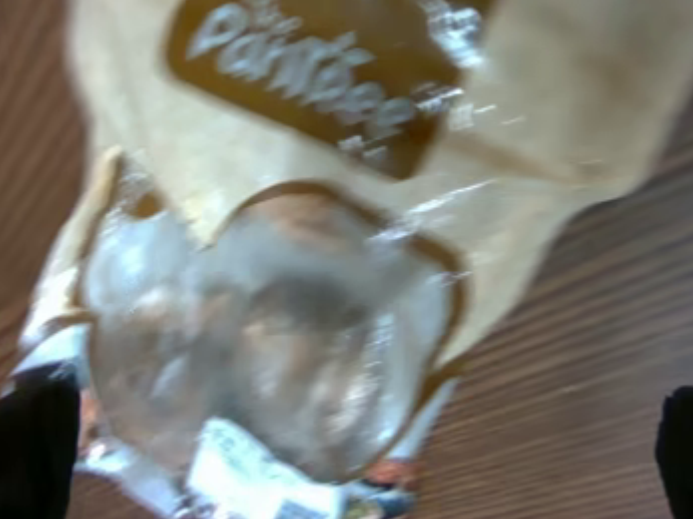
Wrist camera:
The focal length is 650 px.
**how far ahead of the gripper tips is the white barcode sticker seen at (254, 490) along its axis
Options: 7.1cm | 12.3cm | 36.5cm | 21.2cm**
7.1cm

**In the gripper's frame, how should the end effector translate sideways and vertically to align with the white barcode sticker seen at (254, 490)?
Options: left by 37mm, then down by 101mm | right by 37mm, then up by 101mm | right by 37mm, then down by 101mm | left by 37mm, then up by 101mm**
left by 37mm, then down by 101mm

